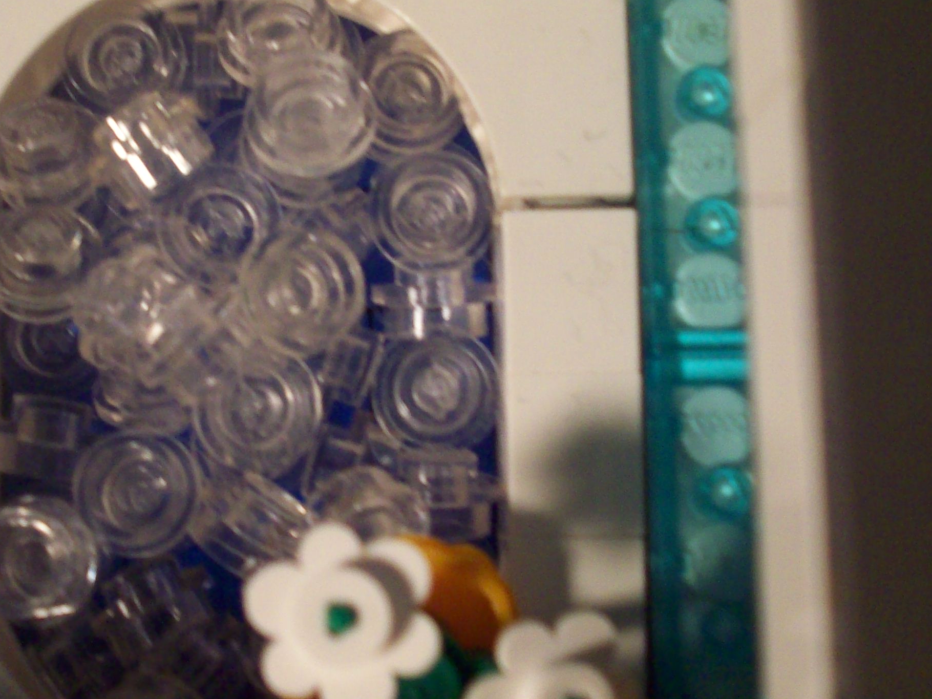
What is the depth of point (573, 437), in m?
0.107
